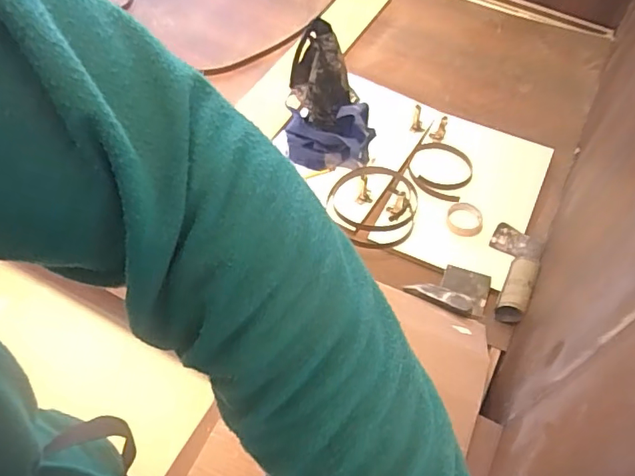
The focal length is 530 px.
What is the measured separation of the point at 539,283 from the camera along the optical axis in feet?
3.472

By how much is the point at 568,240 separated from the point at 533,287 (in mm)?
117

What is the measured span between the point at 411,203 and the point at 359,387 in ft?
3.522

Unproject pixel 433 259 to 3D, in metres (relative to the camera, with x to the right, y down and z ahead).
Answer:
(0.260, 0.047, 1.177)

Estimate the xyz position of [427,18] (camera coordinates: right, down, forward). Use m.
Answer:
(0.350, -0.699, 1.676)

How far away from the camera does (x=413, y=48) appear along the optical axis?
1607mm

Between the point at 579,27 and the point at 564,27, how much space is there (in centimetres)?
5.5

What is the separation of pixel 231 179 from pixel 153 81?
0.043 metres

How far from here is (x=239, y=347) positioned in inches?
7.61

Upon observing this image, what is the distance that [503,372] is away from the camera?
3.284 feet

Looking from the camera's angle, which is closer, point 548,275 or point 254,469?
point 254,469

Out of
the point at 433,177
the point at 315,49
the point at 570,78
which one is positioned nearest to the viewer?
the point at 315,49

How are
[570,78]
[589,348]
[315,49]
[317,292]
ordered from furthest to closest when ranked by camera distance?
[570,78], [315,49], [589,348], [317,292]

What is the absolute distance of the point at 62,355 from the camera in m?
1.379

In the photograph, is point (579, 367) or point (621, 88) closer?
point (579, 367)

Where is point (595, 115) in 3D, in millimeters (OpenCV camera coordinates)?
(747, -330, 1403)

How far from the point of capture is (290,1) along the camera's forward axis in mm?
1804

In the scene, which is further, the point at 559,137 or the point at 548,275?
the point at 559,137

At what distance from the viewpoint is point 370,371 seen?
203 millimetres

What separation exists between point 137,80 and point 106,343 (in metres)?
1.368

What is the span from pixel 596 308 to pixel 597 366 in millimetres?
107

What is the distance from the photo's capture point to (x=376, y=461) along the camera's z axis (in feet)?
0.660

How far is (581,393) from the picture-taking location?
0.544 m
